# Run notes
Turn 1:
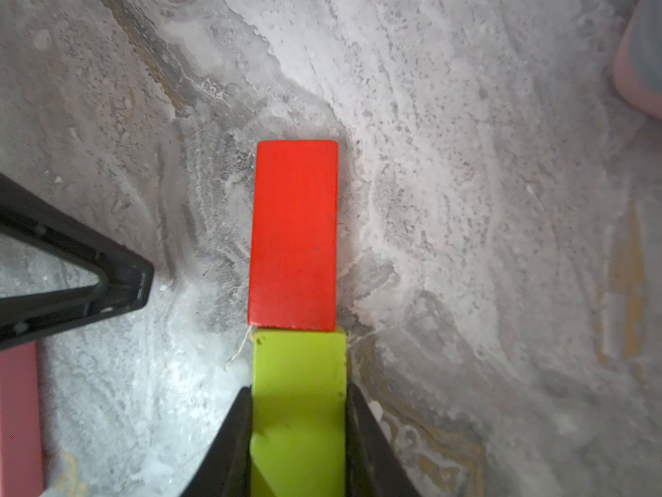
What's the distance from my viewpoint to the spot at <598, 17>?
about 4.5 inches
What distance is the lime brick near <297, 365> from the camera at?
about 3.4 inches
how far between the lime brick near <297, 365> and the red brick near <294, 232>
about 1.6 inches
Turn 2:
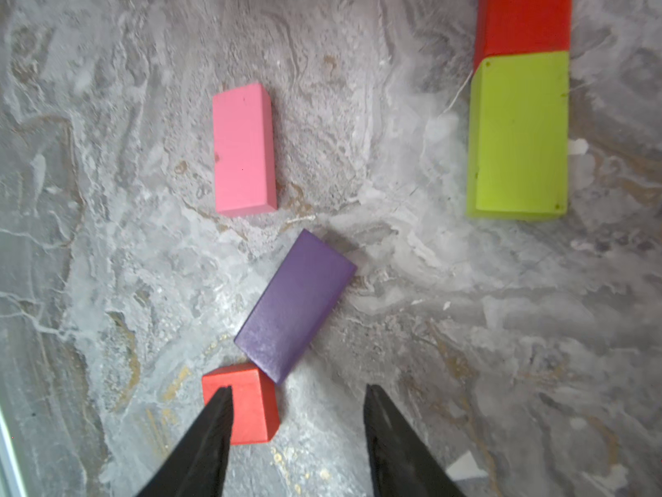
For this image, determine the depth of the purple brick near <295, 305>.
about 4.8 inches
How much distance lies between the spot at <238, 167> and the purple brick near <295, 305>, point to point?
about 2.7 inches
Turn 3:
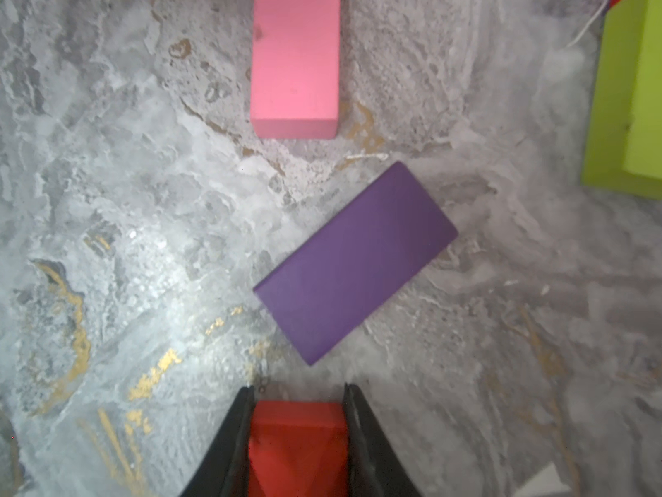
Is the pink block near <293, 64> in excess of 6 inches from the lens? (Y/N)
N
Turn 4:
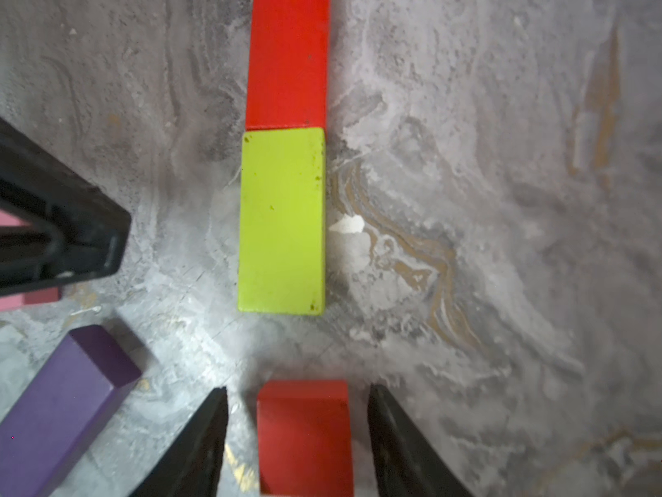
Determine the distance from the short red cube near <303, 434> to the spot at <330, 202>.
about 3.0 inches
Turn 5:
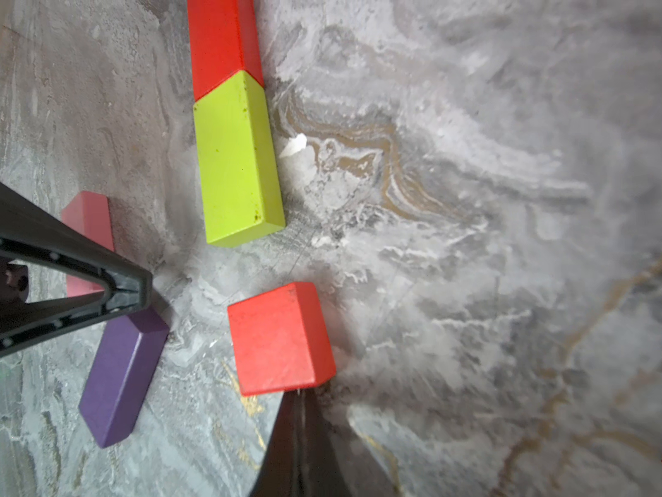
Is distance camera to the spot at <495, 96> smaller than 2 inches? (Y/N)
N
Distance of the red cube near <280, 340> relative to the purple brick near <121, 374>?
about 3.6 inches
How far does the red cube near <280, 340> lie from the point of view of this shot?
about 3.4 inches
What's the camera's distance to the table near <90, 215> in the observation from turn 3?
about 3.7 inches
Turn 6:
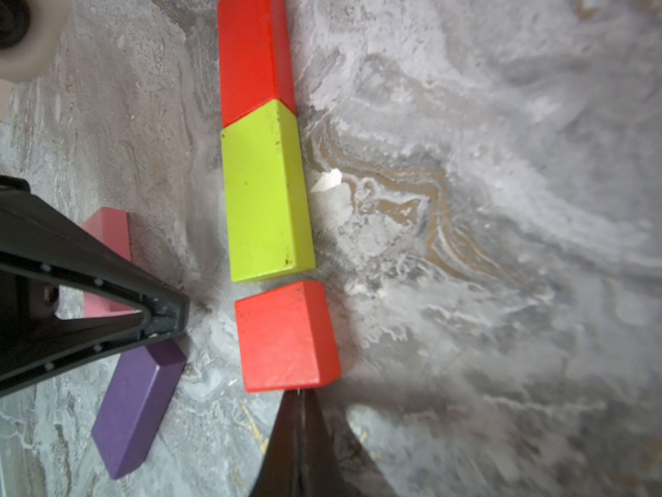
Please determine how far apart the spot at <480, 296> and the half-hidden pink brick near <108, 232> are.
about 7.2 inches
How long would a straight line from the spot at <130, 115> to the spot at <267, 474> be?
about 8.3 inches
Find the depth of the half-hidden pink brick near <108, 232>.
about 5.8 inches
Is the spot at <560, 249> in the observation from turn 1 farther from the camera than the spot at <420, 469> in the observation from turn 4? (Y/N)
Y
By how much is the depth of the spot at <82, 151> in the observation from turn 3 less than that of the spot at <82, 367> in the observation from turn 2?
2.3 inches
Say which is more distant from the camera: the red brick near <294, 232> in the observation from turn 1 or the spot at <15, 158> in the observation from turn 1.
the spot at <15, 158> in the observation from turn 1
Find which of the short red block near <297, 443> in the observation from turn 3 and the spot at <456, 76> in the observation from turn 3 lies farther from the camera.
the spot at <456, 76> in the observation from turn 3
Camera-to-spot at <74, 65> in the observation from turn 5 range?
about 8.0 inches
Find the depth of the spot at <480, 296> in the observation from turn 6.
about 3.2 inches
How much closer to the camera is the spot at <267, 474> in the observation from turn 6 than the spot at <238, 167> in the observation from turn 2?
2.8 inches
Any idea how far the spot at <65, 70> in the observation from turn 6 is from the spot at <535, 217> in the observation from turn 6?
about 14.8 inches
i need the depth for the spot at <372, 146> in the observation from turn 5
about 3.9 inches
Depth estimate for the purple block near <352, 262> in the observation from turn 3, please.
about 3.4 inches
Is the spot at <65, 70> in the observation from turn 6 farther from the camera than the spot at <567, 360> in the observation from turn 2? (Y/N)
Y
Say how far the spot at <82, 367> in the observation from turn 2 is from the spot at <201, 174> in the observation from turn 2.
about 5.1 inches
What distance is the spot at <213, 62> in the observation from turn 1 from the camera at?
about 4.6 inches
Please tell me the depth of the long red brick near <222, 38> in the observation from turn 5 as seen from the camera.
about 4.4 inches
